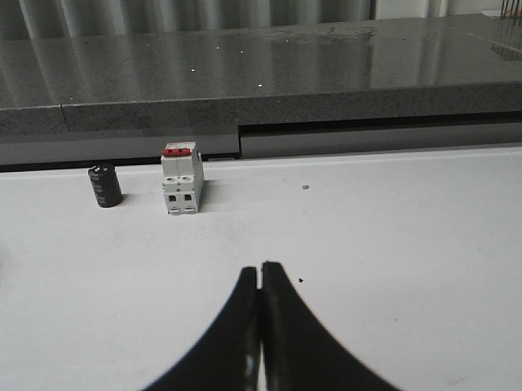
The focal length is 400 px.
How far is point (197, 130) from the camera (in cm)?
55.9
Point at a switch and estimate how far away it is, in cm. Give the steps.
Pixel: (182, 178)
Opposite edges: (181, 142), (183, 213)
Size in pixels = √((183 − 181)² + (213 − 142)²) = 71 px
True size ≈ 8.4 cm
Distance from the camera = focal length × true size / size in pixels = 400 × 8.4 / 71 = 47.3 cm
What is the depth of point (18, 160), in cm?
58.6
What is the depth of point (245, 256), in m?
0.40
